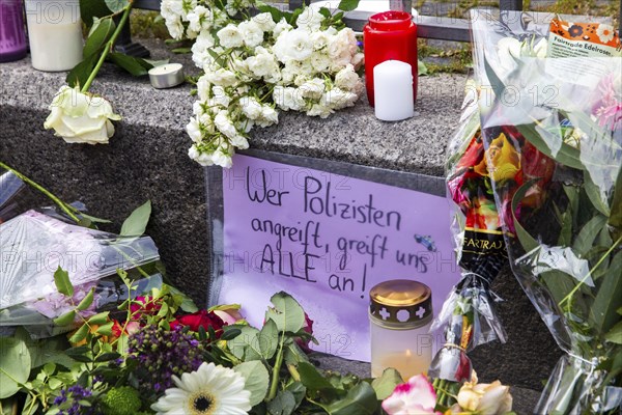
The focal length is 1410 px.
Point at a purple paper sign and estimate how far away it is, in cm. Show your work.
Pixel: (329, 246)
Edge pixels: (225, 229), (455, 265)
Size in the image = √((455 − 225)² + (265 − 229)²) = 233 px
Physical size ≈ 30.7 cm
Depth = focal length × physical size ÷ size in the image = 1410 × 30.7 ÷ 233 = 185.8 cm
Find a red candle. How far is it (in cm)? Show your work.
Pixel: (389, 45)
Edge pixels: (372, 106), (396, 11)
Size in the image = √((396 − 372)² + (106 − 11)²) = 98 px
Physical size ≈ 12.3 cm
Depth = focal length × physical size ÷ size in the image = 1410 × 12.3 ÷ 98 = 177.0 cm
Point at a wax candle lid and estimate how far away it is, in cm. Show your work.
Pixel: (401, 302)
Edge pixels: (369, 301), (431, 304)
Size in the image = √((431 − 369)² + (304 − 301)²) = 62 px
Physical size ≈ 7.2 cm
Depth = focal length × physical size ÷ size in the image = 1410 × 7.2 ÷ 62 = 163.7 cm
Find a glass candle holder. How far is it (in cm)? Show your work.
Pixel: (400, 327)
Edge pixels: (400, 279), (404, 379)
Size in the image = √((404 − 400)² + (379 − 279)²) = 100 px
Physical size ≈ 11.7 cm
Depth = focal length × physical size ÷ size in the image = 1410 × 11.7 ÷ 100 = 165.0 cm
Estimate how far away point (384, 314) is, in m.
1.640
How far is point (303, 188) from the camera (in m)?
1.850
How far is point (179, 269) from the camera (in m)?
1.998
